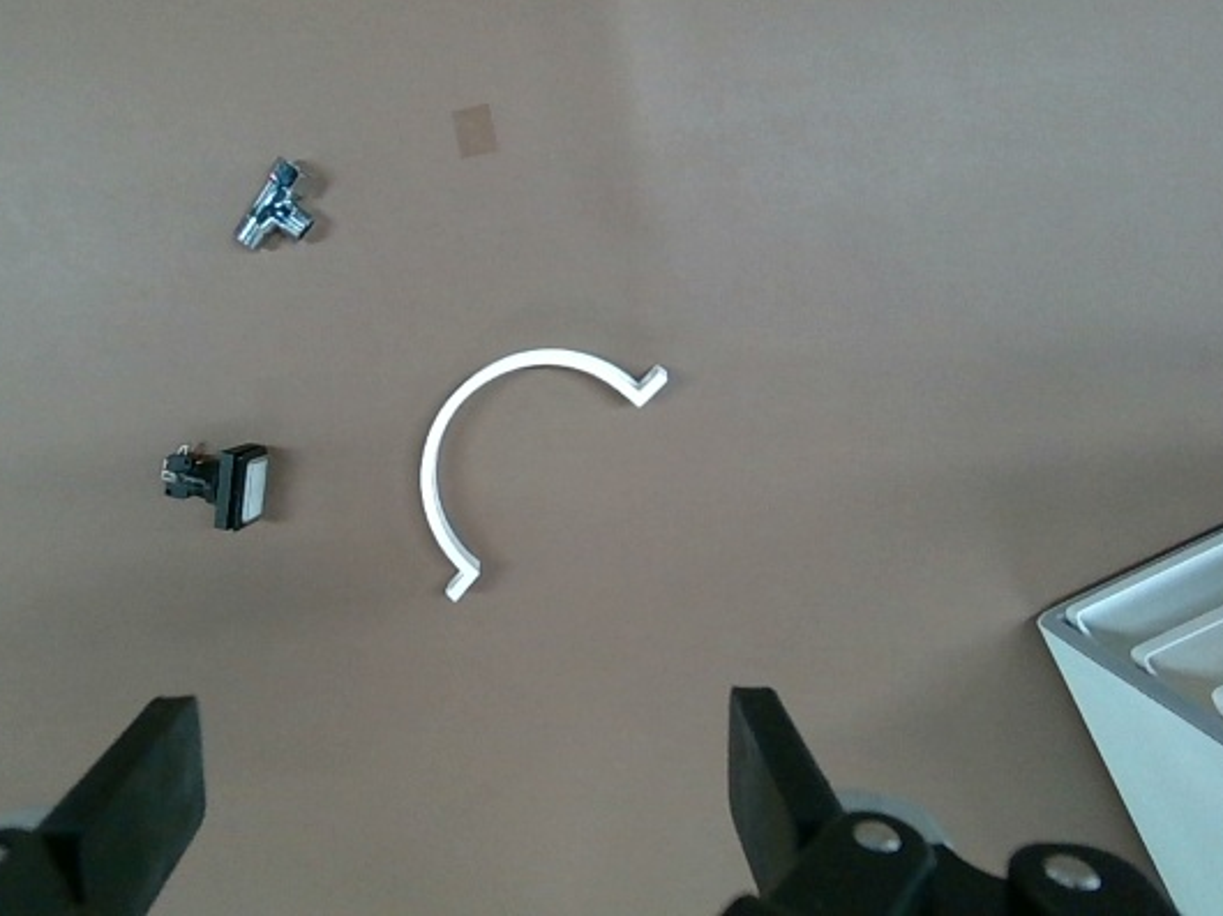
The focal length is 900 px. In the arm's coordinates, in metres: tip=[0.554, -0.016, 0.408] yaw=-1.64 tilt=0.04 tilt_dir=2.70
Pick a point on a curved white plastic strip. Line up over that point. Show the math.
Curved white plastic strip: at (640, 391)
Going straight down, the gripper lands at: (520, 388)
Error right in the picture ≈ 0.075 m
Error up in the picture ≈ -0.001 m
Picture right, in the arm's axes = (cos(yaw), sin(yaw)) = (cos(-1.64), sin(-1.64)) = (-0.069, -0.998)
Picture up, in the arm's axes = (-sin(yaw), cos(yaw)) = (0.998, -0.069)
Move = error right · picture right + error up · picture up = 0.075 · (-0.069, -0.998) + (-0.001) · (0.998, -0.069) = (-0.006, -0.075) m
Target = tip + move = (0.554, -0.016) + (-0.006, -0.075) = (0.548, -0.091) m
Distance to move = √((-0.006)² + (-0.075)²) = 0.075 m
Lined up before moving (within 0.02 m)? 0.075 ≥ 0.02, so no
